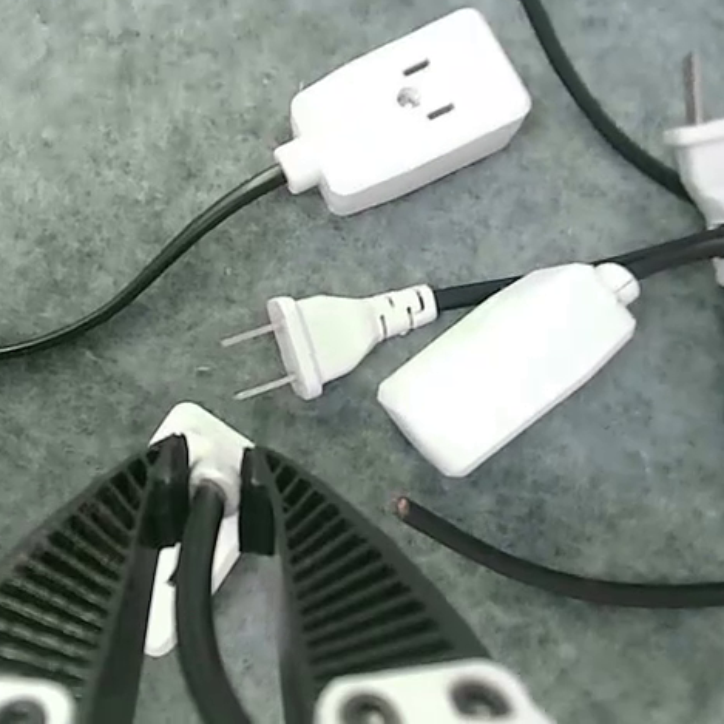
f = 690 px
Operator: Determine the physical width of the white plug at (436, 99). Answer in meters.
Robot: 0.033
